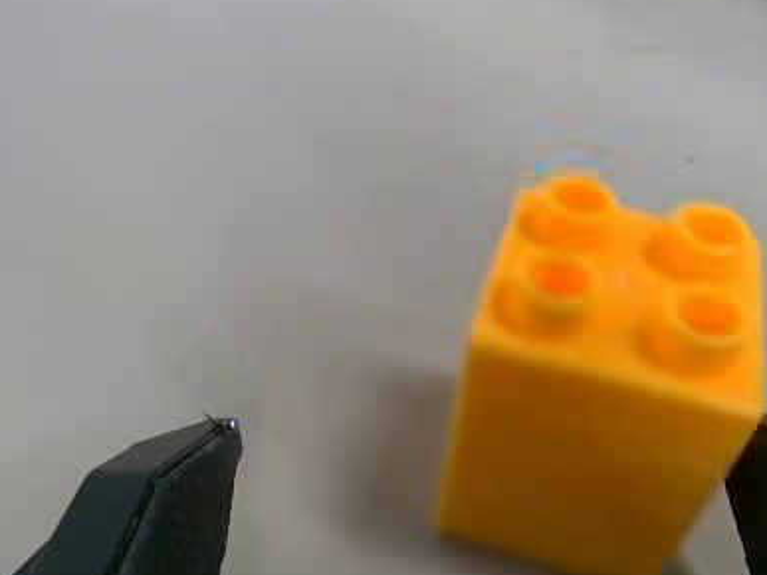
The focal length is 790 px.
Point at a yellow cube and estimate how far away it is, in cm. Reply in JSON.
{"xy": [613, 397], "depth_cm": 7.9}
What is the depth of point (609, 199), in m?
0.092
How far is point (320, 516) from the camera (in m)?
0.107
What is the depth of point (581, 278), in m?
0.083
